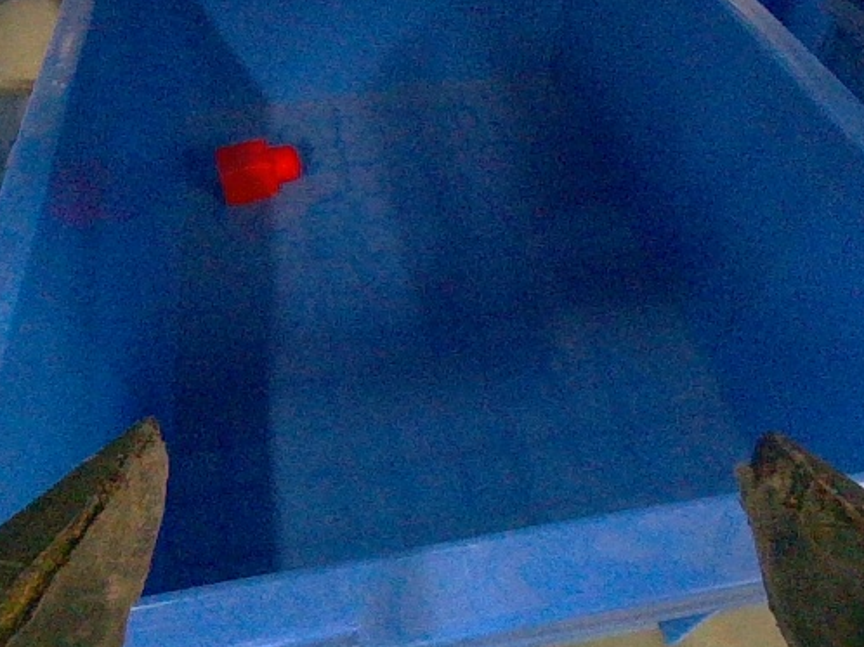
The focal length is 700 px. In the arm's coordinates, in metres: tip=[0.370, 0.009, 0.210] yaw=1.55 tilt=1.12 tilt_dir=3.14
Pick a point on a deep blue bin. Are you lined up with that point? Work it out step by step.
Deep blue bin: pixel (517, 587)
Spot straight below the gripper: (438, 566)
Error right in the picture ≈ 0.019 m
Error up in the picture ≈ -0.005 m
Picture right, in the arm's axes = (cos(yaw), sin(yaw)) = (cos(1.55), sin(1.55)) = (0.021, 1.000)
Picture up, in the arm's axes = (-sin(yaw), cos(yaw)) = (-1.000, 0.021)
Move = error right * picture right + error up * picture up = 0.019 * (0.021, 1.000) + (-0.005) * (-1.000, 0.021) = (0.005, 0.019) m
Goal = tip + move = (0.370, 0.009) + (0.005, 0.019) = (0.375, 0.028) m
Length of the move = sqrt(0.005^2 + 0.019^2) = 0.01965 m
Lined up (within 0.02 m)? 0.01965 < 0.02, so yes
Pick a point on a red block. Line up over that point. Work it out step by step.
Red block: pixel (255, 172)
Spot straight below the gripper: (438, 566)
Error right in the picture ≈ -0.120 m
Error up in the picture ≈ 0.309 m
Picture right, in the arm's axes = (cos(yaw), sin(yaw)) = (cos(1.55), sin(1.55)) = (0.021, 1.000)
Picture up, in the arm's axes = (-sin(yaw), cos(yaw)) = (-1.000, 0.021)
Move = error right * picture right + error up * picture up = -0.120 * (0.021, 1.000) + 0.309 * (-1.000, 0.021) = (-0.312, -0.114) m
Goal = tip + move = (0.370, 0.009) + (-0.312, -0.114) = (0.058, -0.105) m
Length of the move = sqrt((-0.312)^2 + (-0.114)^2) = 0.332 m
Already lined up (within 0.02 m)? 0.332 >= 0.02, so no
